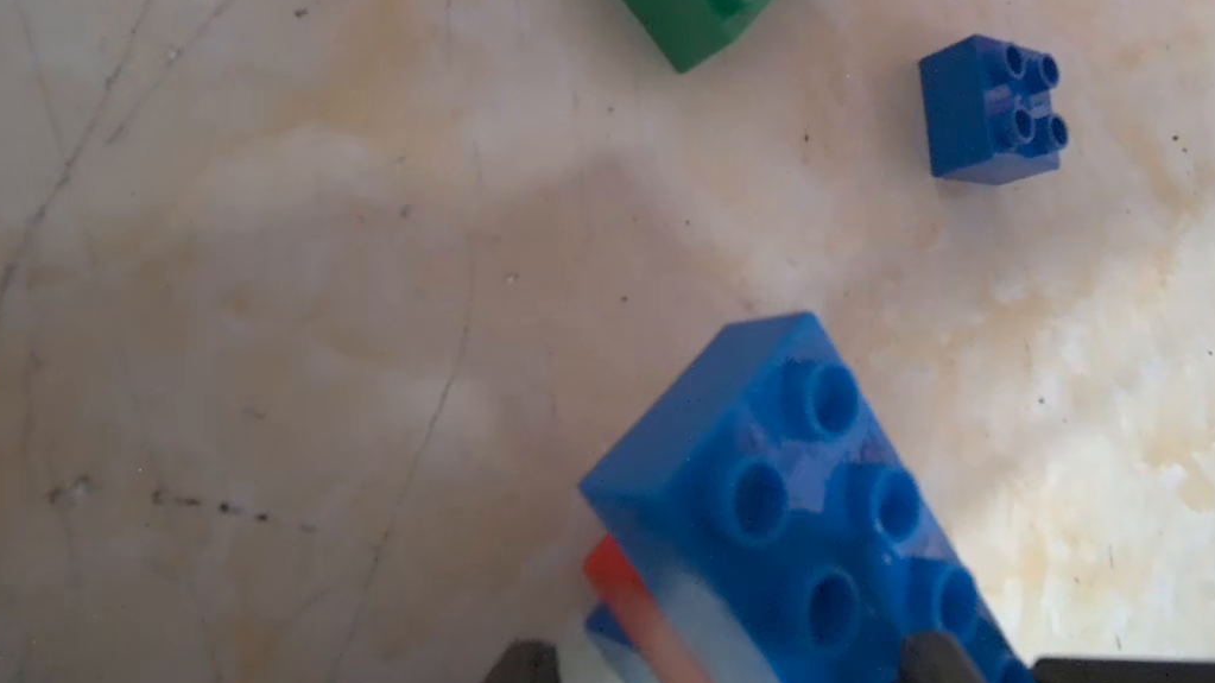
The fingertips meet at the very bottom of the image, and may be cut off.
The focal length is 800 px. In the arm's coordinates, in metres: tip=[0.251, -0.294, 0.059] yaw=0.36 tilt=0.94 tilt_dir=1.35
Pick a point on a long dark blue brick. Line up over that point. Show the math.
Long dark blue brick: at (815, 507)
Where the gripper would land: (721, 678)
Offset right in the image ≈ 0.009 m
Offset up in the image ≈ 0.019 m
Image right, in the arm's axes = (cos(yaw), sin(yaw)) = (cos(0.36), sin(0.36)) = (0.936, 0.352)
Image up, in the arm's axes = (-sin(yaw), cos(yaw)) = (-0.352, 0.936)
Move = offset right × image right + offset up × image up = 0.009 × (0.936, 0.352) + 0.019 × (-0.352, 0.936) = (0.002, 0.021) m
Target = tip + move = (0.251, -0.294) + (0.002, 0.021) = (0.253, -0.273) m
Length of the move = √(0.002² + 0.021²) = 0.021 m
Lined up to begin with (within 0.02 m)? 0.021 ≥ 0.02, so no
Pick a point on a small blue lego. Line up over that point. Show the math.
Small blue lego: at (991, 112)
Where the gripper would land: (721, 678)
Offset right in the image ≈ 0.108 m
Offset up in the image ≈ 0.105 m
Image right, in the arm's axes = (cos(yaw), sin(yaw)) = (cos(0.36), sin(0.36)) = (0.936, 0.352)
Image up, in the arm's axes = (-sin(yaw), cos(yaw)) = (-0.352, 0.936)
Move = offset right × image right + offset up × image up = 0.108 × (0.936, 0.352) + 0.105 × (-0.352, 0.936) = (0.064, 0.136) m
Target = tip + move = (0.251, -0.294) + (0.064, 0.136) = (0.315, -0.158) m
Length of the move = √(0.064² + 0.136²) = 0.150 m
Lined up to begin with (within 0.02 m)? 0.150 ≥ 0.02, so no
